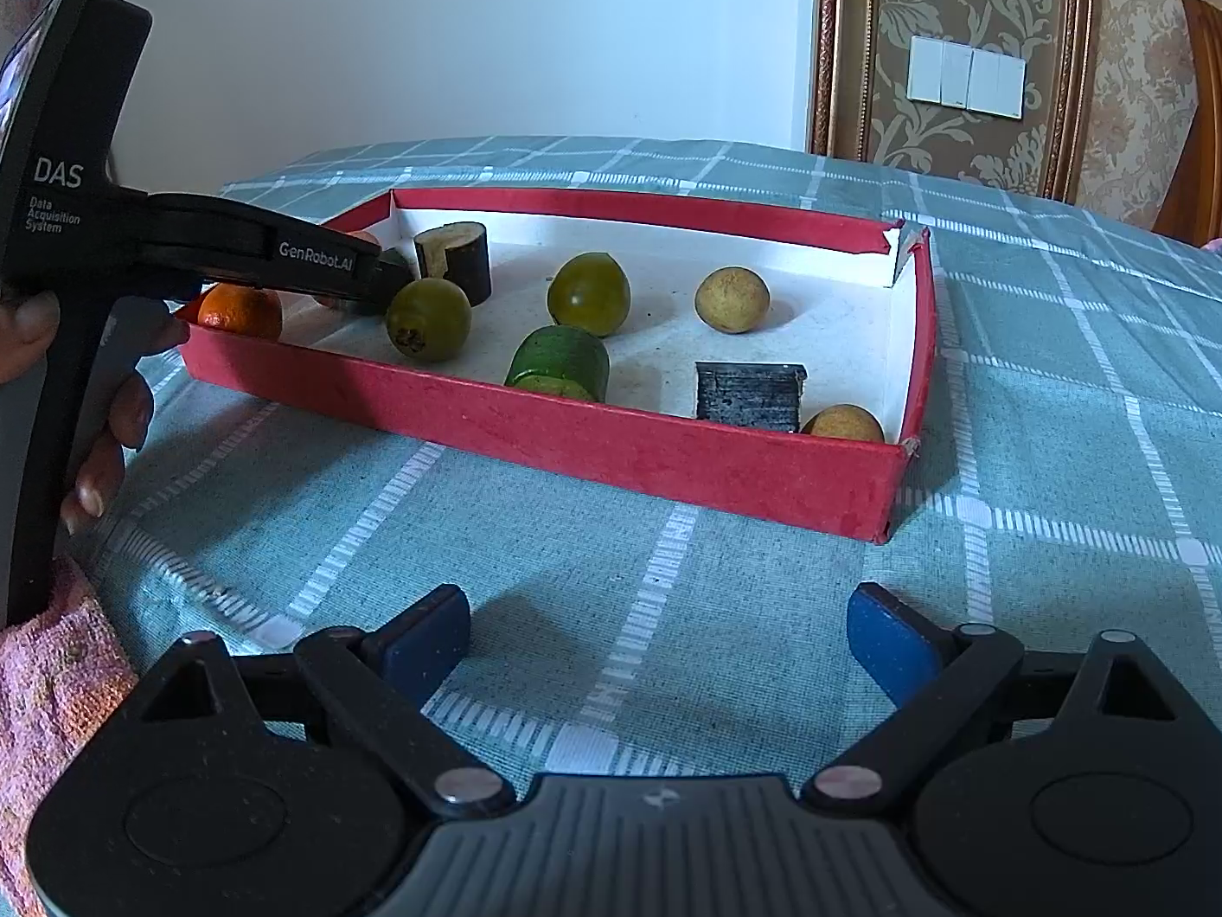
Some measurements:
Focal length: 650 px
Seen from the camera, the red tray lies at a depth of 166 mm.
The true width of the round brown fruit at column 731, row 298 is 29 mm.
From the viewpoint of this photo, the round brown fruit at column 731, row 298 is 255 mm away.
